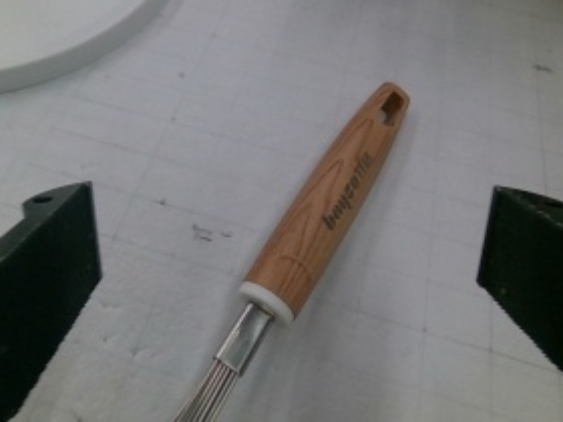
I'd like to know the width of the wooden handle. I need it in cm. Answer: approx. 2.1 cm
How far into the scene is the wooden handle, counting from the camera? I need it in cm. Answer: approx. 14.4 cm
